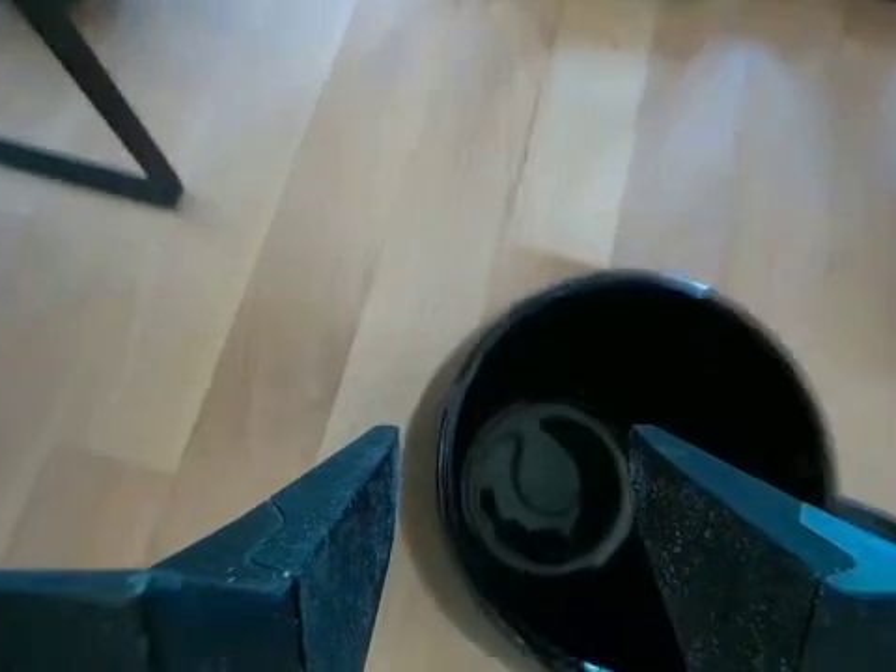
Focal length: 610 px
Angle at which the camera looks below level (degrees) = 73
